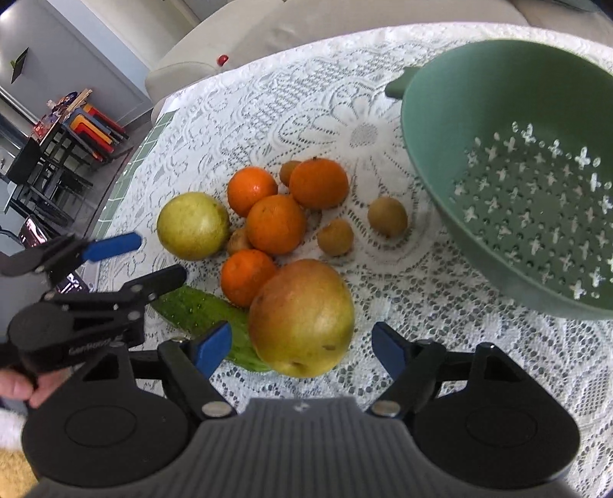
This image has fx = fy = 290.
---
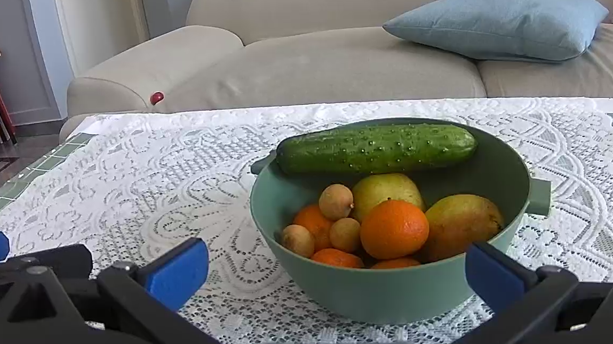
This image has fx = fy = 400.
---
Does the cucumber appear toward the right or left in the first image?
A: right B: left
B: left
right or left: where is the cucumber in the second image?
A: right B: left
A: right
